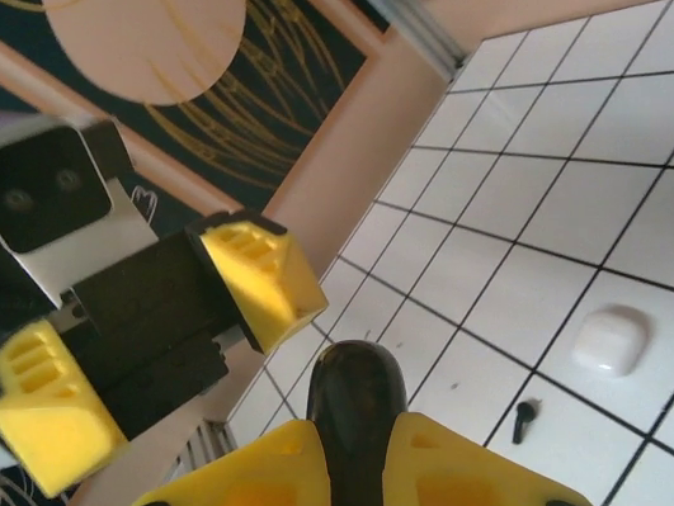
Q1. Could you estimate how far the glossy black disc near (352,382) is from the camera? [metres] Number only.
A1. 0.093

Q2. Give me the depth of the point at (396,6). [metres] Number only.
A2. 0.782

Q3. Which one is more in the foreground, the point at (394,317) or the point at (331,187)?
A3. point at (394,317)

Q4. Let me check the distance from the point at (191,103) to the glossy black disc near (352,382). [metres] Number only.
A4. 0.695

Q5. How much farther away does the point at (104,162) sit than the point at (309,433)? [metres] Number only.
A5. 0.120

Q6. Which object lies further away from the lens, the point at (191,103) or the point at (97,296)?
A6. point at (191,103)

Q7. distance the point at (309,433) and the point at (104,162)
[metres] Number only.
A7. 0.164

